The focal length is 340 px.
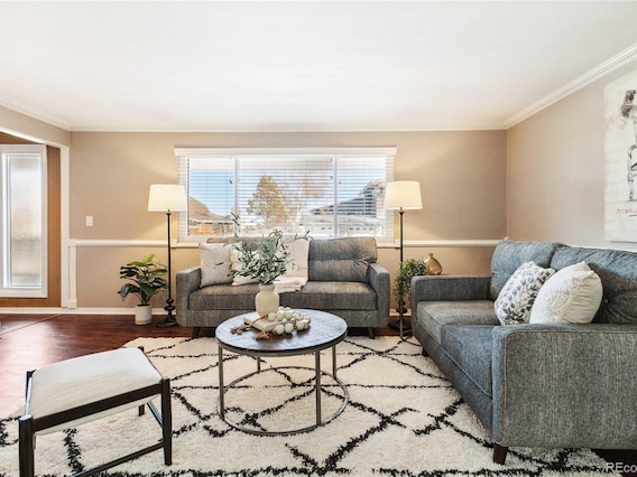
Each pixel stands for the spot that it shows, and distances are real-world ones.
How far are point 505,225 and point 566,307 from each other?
2798 millimetres

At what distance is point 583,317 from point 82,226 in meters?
4.92

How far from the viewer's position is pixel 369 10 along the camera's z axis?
1.89 metres

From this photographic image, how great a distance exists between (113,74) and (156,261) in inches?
83.9

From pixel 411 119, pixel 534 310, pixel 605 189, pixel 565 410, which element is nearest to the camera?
pixel 565 410

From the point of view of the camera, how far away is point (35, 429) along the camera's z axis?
1.23 meters

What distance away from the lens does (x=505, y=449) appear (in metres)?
1.47

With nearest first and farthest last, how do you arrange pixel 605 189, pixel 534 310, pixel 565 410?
pixel 565 410 < pixel 534 310 < pixel 605 189

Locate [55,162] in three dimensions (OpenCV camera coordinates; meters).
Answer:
(-3.26, -0.94, 4.23)

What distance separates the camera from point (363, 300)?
309 cm

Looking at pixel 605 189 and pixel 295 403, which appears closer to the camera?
pixel 295 403

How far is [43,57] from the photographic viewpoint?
7.98 feet

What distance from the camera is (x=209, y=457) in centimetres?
154

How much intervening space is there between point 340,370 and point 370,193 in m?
2.35

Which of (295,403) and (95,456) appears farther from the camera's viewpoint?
(295,403)

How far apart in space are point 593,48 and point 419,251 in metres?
2.44

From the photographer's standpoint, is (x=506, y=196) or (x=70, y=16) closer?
(x=70, y=16)

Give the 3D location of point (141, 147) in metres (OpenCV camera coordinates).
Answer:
(-2.16, -1.12, 4.17)

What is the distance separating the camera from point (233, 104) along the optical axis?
11.1 feet

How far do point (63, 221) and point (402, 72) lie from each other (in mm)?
4210

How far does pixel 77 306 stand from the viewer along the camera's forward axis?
13.7 feet

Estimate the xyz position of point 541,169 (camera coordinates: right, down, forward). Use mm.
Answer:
(2253, -698, 3429)

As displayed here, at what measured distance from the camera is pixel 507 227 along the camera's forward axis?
4117 mm
